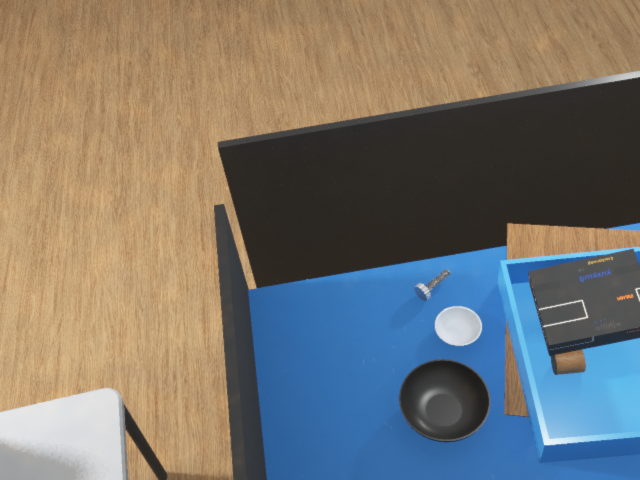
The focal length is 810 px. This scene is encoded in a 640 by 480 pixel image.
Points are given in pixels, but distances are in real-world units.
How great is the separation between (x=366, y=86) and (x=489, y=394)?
1.838 meters

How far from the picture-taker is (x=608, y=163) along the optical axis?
2041mm

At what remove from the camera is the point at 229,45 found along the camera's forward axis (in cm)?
334.0

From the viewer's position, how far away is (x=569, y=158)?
200.6 centimetres

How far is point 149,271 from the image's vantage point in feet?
8.638

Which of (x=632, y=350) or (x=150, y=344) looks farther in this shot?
(x=150, y=344)

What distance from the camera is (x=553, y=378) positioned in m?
1.539

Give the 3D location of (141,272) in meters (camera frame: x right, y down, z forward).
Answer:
(-0.583, 0.106, 2.634)

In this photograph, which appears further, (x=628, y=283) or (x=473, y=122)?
(x=473, y=122)

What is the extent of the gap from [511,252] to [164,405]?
1.131m

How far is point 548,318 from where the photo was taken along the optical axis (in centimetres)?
149.5

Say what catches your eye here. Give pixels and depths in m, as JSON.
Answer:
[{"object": "cylinder", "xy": [568, 362], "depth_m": 1.511}]

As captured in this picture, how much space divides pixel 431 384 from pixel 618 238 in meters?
0.543

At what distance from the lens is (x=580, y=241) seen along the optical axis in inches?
68.44

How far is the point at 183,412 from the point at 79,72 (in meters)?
1.678

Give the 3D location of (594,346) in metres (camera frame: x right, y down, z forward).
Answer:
(0.513, 0.199, 1.506)

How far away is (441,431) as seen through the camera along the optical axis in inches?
58.86

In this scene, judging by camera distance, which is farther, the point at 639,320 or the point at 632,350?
the point at 632,350
